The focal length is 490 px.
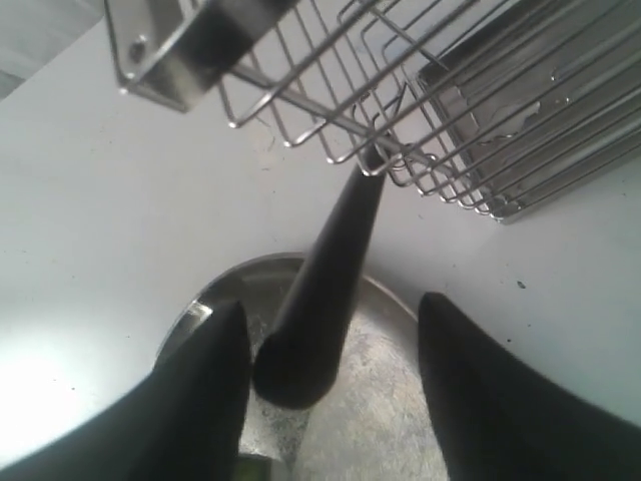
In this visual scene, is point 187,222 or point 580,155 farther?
point 187,222

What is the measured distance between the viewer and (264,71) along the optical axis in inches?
15.64

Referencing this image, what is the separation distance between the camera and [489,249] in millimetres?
262

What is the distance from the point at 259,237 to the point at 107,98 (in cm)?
28.3

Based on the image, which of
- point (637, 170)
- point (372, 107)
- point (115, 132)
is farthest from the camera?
point (115, 132)

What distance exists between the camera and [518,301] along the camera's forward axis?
248mm

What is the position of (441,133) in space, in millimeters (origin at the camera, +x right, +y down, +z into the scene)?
(71, -49, 288)

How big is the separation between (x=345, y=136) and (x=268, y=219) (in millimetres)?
81

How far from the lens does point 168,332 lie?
37.3 centimetres

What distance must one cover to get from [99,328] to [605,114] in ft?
1.356

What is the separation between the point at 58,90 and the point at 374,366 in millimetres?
519

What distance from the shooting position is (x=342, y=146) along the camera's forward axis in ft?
1.094

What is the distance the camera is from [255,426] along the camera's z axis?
1.040 ft

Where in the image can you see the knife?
(318, 291)

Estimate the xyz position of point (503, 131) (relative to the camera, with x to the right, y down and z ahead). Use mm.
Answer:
(100, -47, 271)

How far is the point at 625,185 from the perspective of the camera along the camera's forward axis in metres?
0.231

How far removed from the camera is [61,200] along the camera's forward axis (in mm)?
529

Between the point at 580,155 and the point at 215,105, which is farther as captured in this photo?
the point at 215,105
